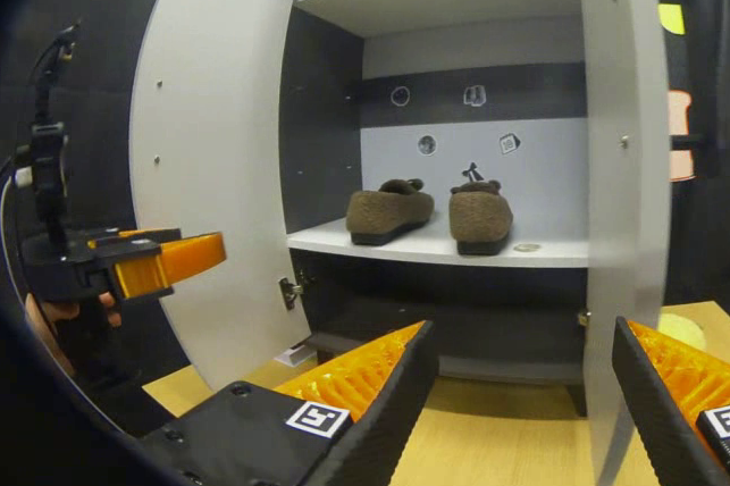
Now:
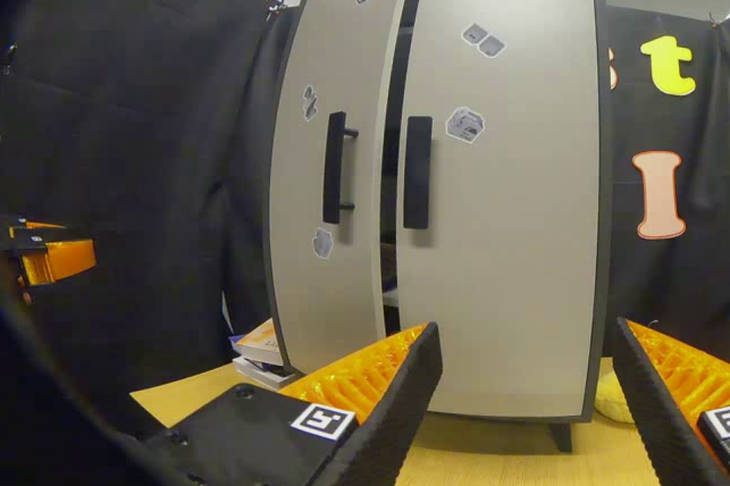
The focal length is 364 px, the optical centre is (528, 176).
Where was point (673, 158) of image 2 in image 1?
[685, 97]
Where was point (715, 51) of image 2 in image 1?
out of view
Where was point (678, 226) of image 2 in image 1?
[692, 168]
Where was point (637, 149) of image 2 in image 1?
hidden
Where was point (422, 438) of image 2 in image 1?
[442, 402]
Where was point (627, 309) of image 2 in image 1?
hidden
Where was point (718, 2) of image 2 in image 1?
out of view
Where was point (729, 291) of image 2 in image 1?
out of view
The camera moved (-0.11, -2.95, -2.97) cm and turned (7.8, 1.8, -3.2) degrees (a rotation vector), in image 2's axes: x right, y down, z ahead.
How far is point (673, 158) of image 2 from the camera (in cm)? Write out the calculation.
In image 1: (685, 97)
Lens distortion: too large to triangulate
Depth: about 116.0 cm
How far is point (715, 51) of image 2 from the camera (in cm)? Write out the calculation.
In image 1: out of view, so can't triangulate
Depth: about 124.6 cm
